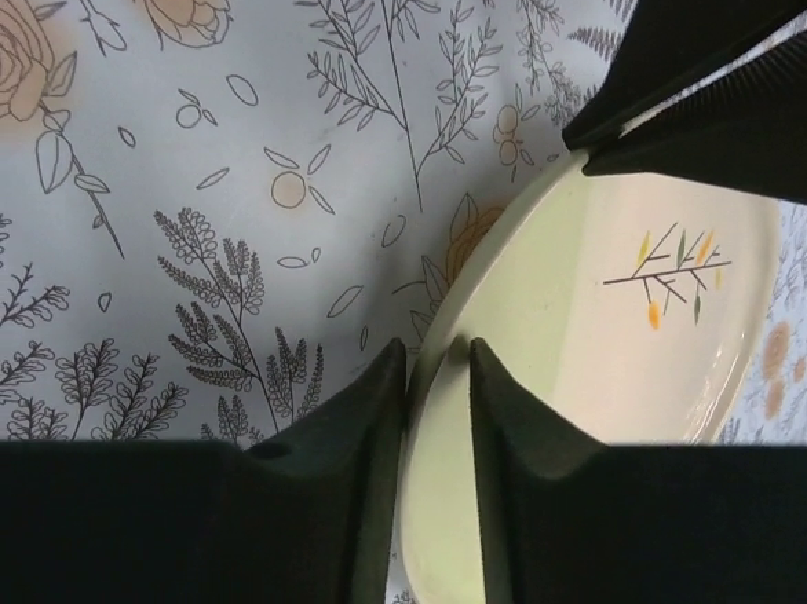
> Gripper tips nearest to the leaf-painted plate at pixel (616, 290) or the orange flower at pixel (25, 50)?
The leaf-painted plate
